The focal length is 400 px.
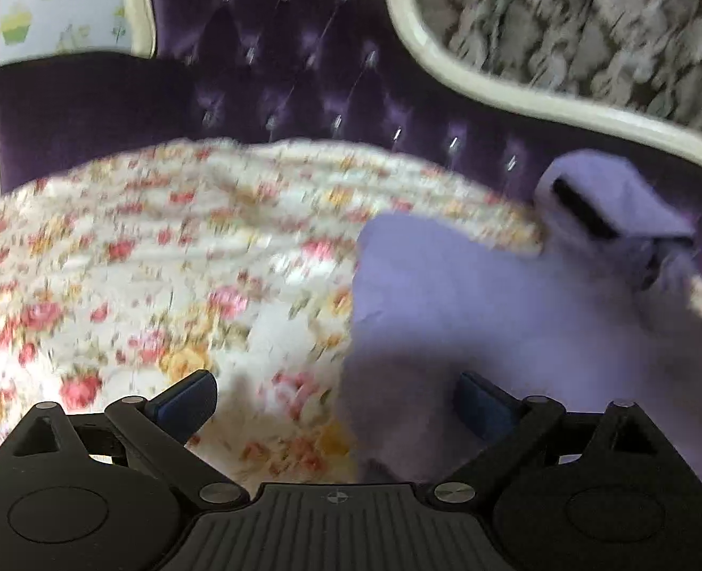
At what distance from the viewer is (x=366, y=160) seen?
1.733 ft

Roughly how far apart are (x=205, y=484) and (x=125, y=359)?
5.52 inches

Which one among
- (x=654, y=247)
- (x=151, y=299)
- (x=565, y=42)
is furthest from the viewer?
(x=565, y=42)

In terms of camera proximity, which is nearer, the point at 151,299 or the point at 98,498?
the point at 98,498

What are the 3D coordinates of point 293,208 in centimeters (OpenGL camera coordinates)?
(-5.3, 7.1, -35.9)

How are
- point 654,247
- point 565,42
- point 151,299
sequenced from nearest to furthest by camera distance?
1. point 151,299
2. point 654,247
3. point 565,42

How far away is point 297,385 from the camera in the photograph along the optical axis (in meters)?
0.174

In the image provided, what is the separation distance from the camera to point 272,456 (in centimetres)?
14.6

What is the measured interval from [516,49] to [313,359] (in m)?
0.540

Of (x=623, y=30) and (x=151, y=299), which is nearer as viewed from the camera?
(x=151, y=299)

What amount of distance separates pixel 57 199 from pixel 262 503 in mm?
404

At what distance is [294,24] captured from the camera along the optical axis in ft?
1.668

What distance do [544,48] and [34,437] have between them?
0.643 m

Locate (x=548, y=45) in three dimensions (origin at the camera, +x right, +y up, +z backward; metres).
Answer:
(0.288, 0.344, -0.436)

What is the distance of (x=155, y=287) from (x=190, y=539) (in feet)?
0.620

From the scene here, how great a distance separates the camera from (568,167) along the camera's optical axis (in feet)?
1.336

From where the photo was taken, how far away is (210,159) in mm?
405

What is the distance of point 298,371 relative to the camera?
17.9cm

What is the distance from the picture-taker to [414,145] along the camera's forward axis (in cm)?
55.8

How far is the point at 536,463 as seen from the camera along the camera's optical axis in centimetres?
7.3

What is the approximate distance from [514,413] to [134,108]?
0.583 meters

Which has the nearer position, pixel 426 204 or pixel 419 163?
pixel 426 204

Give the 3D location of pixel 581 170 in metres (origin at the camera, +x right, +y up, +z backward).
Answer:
(0.280, 0.138, -0.403)
